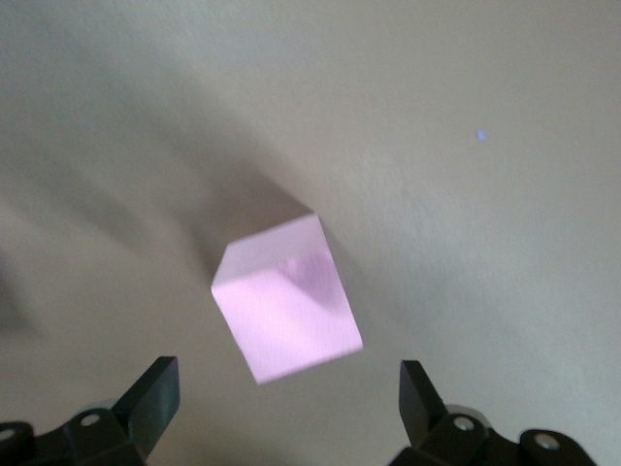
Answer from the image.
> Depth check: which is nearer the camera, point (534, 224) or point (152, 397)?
point (152, 397)
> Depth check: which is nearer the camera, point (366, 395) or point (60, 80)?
point (60, 80)
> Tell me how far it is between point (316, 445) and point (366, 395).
around 2.3 inches
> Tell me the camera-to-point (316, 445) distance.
around 11.6 inches
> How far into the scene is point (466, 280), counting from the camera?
around 10.2 inches
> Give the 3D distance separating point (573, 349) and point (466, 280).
around 4.5 inches
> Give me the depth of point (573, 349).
around 11.3 inches
